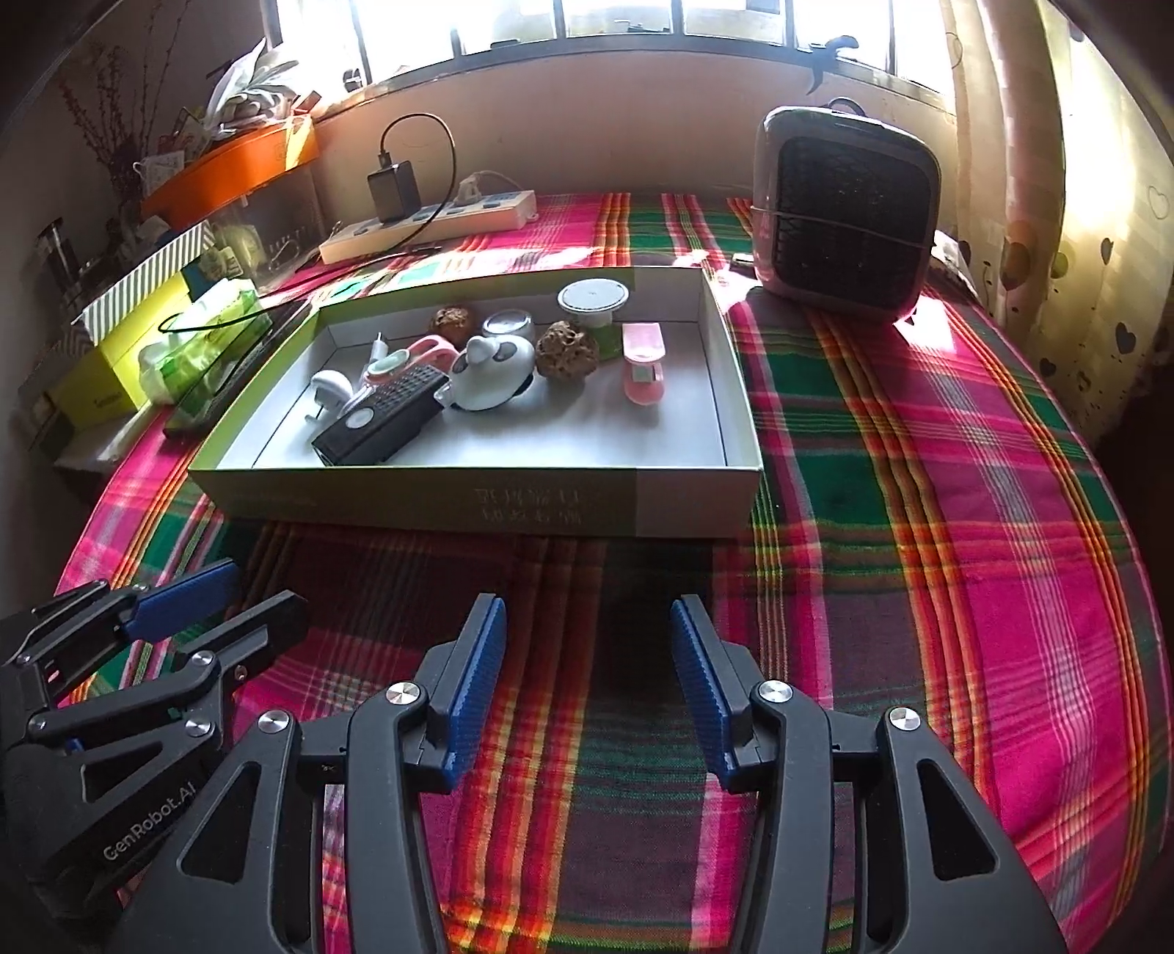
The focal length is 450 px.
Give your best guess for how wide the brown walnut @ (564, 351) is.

0.029 meters

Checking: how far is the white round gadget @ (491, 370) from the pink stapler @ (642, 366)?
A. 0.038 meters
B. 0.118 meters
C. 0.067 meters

C. 0.067 meters

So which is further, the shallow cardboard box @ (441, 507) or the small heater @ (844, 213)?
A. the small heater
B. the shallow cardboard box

A. the small heater

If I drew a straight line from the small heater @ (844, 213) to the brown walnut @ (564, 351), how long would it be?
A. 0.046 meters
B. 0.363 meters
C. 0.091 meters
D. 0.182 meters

D. 0.182 meters

